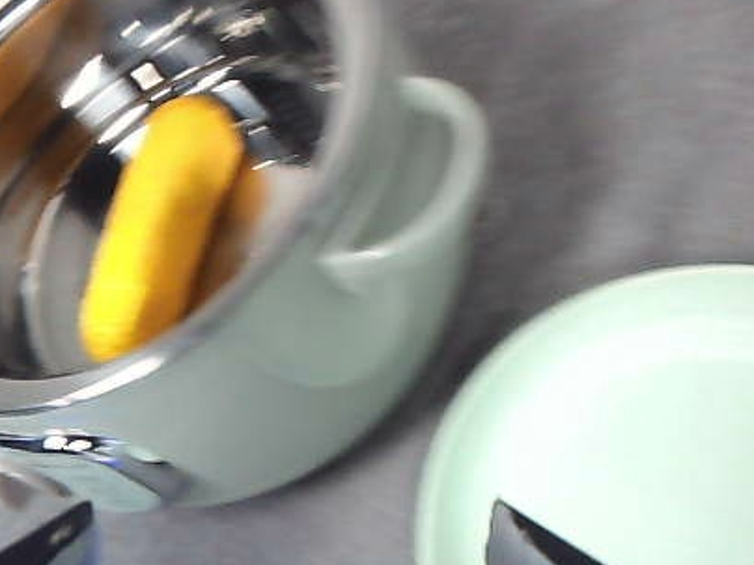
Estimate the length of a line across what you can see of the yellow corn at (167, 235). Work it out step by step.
True size ≈ 4.5 cm
Edge pixels: (110, 211), (206, 253)
Apparent size = √((206 − 110)² + (253 − 211)²) = 105 px
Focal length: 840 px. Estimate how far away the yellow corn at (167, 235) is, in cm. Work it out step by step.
Distance = focal length × true size ÷ apparent size = 840 × 4.5 ÷ 105 = 36.0 cm
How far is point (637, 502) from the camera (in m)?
0.305
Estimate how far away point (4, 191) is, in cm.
38.5
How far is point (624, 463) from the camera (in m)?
0.312
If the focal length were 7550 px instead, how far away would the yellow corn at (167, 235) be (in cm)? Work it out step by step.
Distance = focal length × true size ÷ apparent size = 7550 × 4.5 ÷ 105 = 323.6 cm
